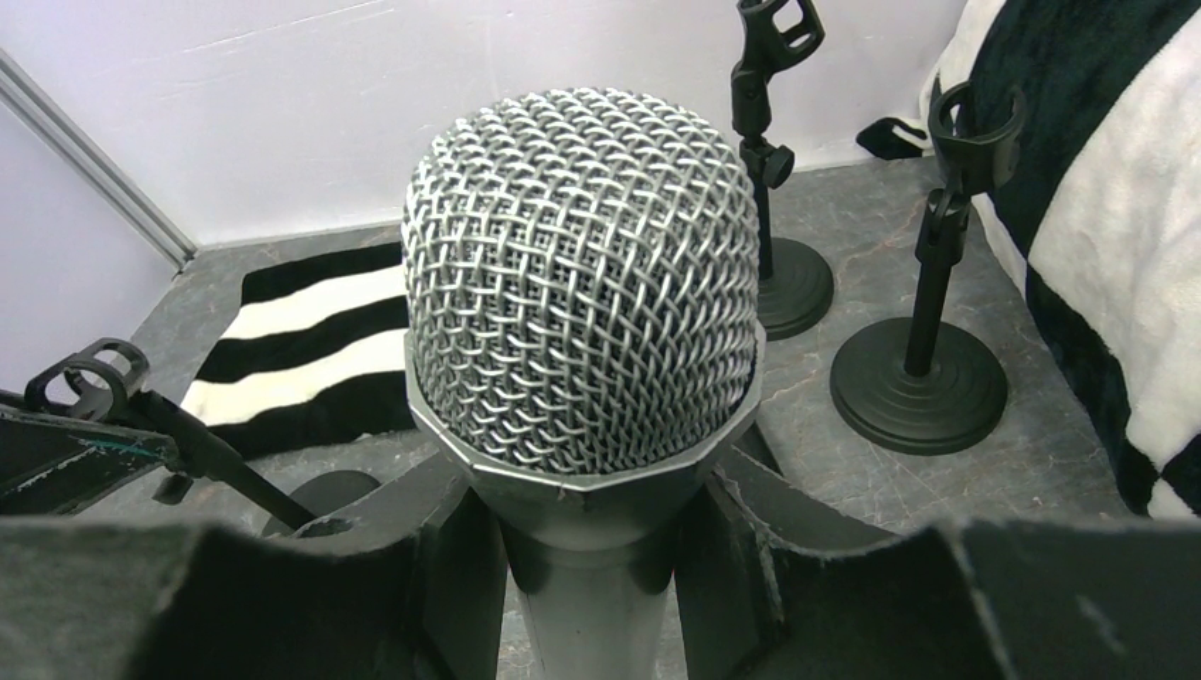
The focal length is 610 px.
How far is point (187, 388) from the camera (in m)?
0.656
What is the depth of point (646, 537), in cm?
9.2
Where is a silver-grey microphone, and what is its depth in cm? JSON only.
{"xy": [585, 339], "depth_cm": 6.8}
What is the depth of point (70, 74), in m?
0.703
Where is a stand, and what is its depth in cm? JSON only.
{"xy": [919, 388], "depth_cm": 41.1}
